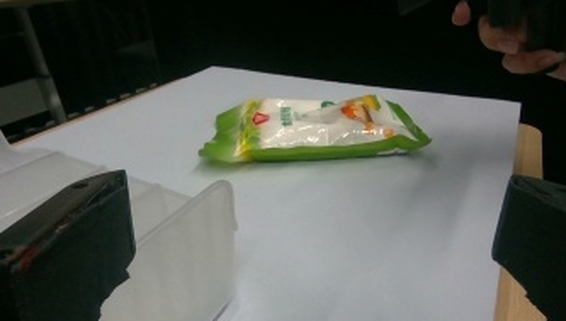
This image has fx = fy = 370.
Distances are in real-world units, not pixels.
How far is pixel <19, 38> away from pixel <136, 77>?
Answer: 92.5 cm
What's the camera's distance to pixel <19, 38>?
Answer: 158.8 cm
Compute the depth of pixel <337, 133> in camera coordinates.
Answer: 36.4 cm
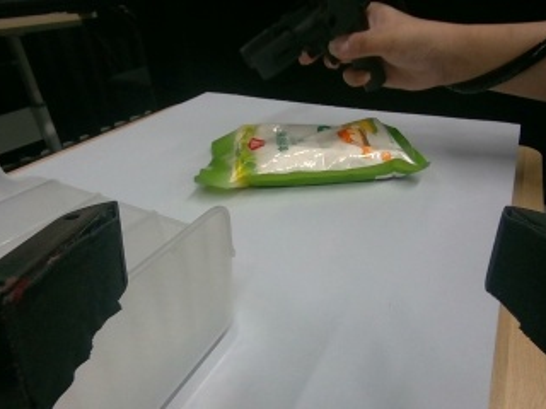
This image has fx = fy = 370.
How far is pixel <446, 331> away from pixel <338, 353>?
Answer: 6.5 cm
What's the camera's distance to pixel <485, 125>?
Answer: 48.0 cm
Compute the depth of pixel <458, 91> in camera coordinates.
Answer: 36.7 cm
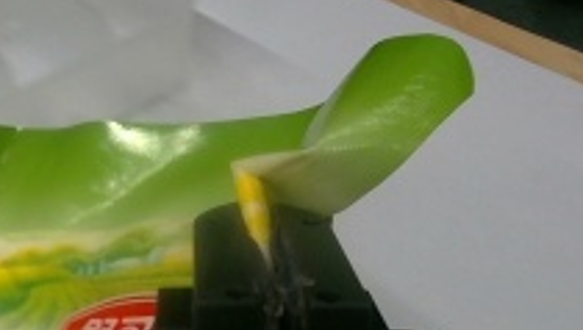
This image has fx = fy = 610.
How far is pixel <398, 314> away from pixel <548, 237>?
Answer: 8.5 cm
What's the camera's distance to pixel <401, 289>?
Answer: 25.7 cm
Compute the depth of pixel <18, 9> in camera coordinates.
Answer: 33.4 cm
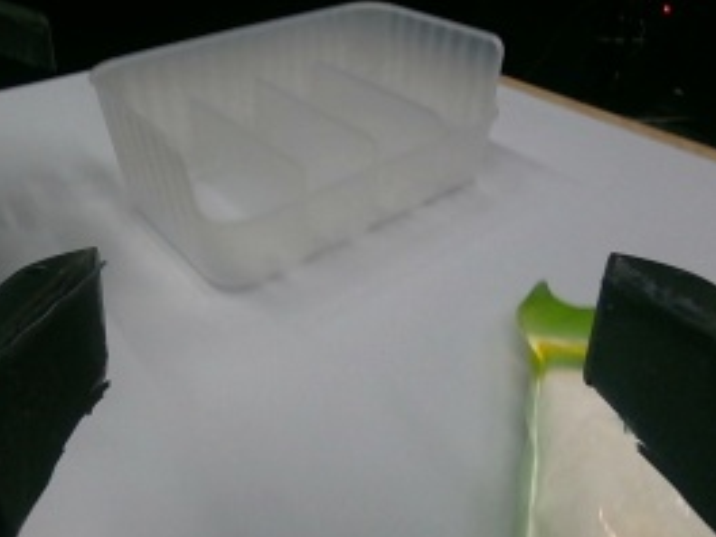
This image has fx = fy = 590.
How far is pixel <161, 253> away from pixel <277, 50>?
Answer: 17.4 cm
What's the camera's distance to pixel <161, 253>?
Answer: 34.4 cm
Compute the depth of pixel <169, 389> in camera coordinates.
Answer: 26.7 cm
